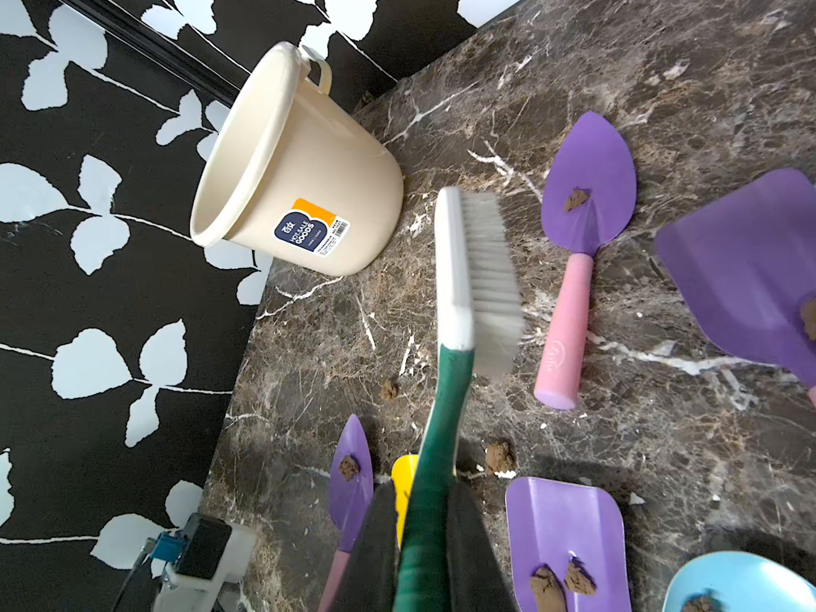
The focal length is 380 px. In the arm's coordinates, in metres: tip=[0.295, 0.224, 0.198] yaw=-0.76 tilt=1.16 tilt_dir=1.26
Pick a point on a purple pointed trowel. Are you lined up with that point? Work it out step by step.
Purple pointed trowel: pixel (588, 202)
Going straight down, the gripper lands at: (420, 498)
Error right in the image ≈ 0.007 m
Error up in the image ≈ 0.192 m
Image right, in the arm's axes = (cos(yaw), sin(yaw)) = (cos(-0.76), sin(-0.76)) = (0.725, -0.689)
Image up, in the arm's axes = (-sin(yaw), cos(yaw)) = (0.689, 0.725)
Move = error right * image right + error up * image up = 0.007 * (0.725, -0.689) + 0.192 * (0.689, 0.725) = (0.137, 0.134) m
Target = tip + move = (0.295, 0.224) + (0.137, 0.134) = (0.432, 0.358) m
Distance to move = sqrt(0.137^2 + 0.134^2) = 0.192 m
Lined up (within 0.02 m)? 0.192 >= 0.02, so no
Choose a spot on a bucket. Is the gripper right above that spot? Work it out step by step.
Bucket: pixel (301, 188)
Going straight down, the gripper lands at: (420, 498)
Error right in the image ≈ -0.205 m
Error up in the image ≈ 0.249 m
Image right, in the arm's axes = (cos(yaw), sin(yaw)) = (cos(-0.76), sin(-0.76)) = (0.725, -0.689)
Image up, in the arm's axes = (-sin(yaw), cos(yaw)) = (0.689, 0.725)
Move = error right * image right + error up * image up = -0.205 * (0.725, -0.689) + 0.249 * (0.689, 0.725) = (0.023, 0.322) m
Target = tip + move = (0.295, 0.224) + (0.023, 0.322) = (0.318, 0.546) m
Distance to move = sqrt(0.023^2 + 0.322^2) = 0.323 m
Lined up (within 0.02 m)? 0.323 >= 0.02, so no
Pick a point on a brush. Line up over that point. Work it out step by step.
Brush: pixel (478, 301)
Going straight down, the gripper lands at: (420, 498)
Error right in the image ≈ 0.008 m
Error up in the image ≈ 0.055 m
Image right, in the arm's axes = (cos(yaw), sin(yaw)) = (cos(-0.76), sin(-0.76)) = (0.725, -0.689)
Image up, in the arm's axes = (-sin(yaw), cos(yaw)) = (0.689, 0.725)
Move = error right * image right + error up * image up = 0.008 * (0.725, -0.689) + 0.055 * (0.689, 0.725) = (0.044, 0.034) m
Target = tip + move = (0.295, 0.224) + (0.044, 0.034) = (0.339, 0.258) m
Distance to move = sqrt(0.044^2 + 0.034^2) = 0.056 m
Lined up to begin with (within 0.02 m)? 0.056 >= 0.02, so no
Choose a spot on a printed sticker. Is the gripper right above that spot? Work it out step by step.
Printed sticker: pixel (308, 228)
Going straight down, the gripper lands at: (420, 498)
Error right in the image ≈ -0.234 m
Error up in the image ≈ 0.236 m
Image right, in the arm's axes = (cos(yaw), sin(yaw)) = (cos(-0.76), sin(-0.76)) = (0.725, -0.689)
Image up, in the arm's axes = (-sin(yaw), cos(yaw)) = (0.689, 0.725)
Move = error right * image right + error up * image up = -0.234 * (0.725, -0.689) + 0.236 * (0.689, 0.725) = (-0.007, 0.332) m
Target = tip + move = (0.295, 0.224) + (-0.007, 0.332) = (0.288, 0.556) m
Distance to move = sqrt((-0.007)^2 + 0.332^2) = 0.332 m
Lined up (within 0.02 m)? 0.332 >= 0.02, so no
